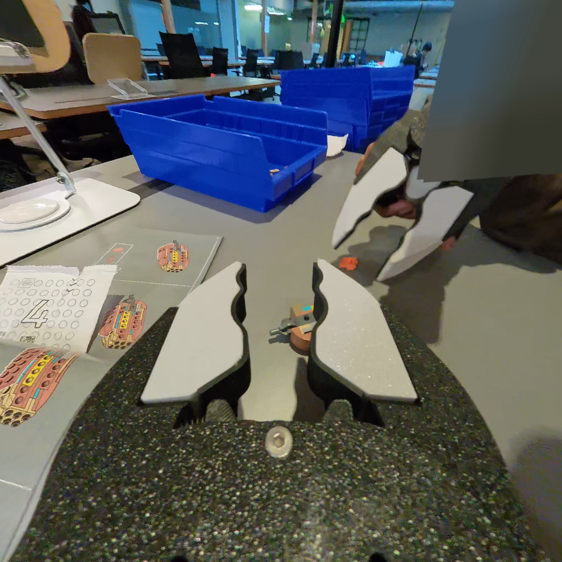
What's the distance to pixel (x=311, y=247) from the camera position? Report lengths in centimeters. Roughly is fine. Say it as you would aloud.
Thirty centimetres.
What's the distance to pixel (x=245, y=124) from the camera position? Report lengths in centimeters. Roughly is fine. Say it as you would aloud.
Forty-eight centimetres.
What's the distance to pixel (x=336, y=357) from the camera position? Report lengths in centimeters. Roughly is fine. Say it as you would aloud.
Seven centimetres.
